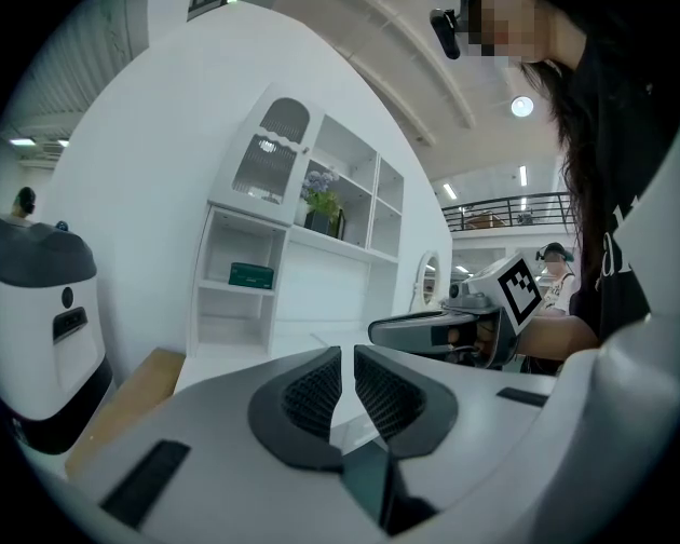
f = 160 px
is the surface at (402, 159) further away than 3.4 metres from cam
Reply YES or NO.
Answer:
NO.
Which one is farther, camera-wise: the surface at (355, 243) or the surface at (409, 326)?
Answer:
The surface at (355, 243).
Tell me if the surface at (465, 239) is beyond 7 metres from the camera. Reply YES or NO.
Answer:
NO.
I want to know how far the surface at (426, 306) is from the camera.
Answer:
1.74 metres.
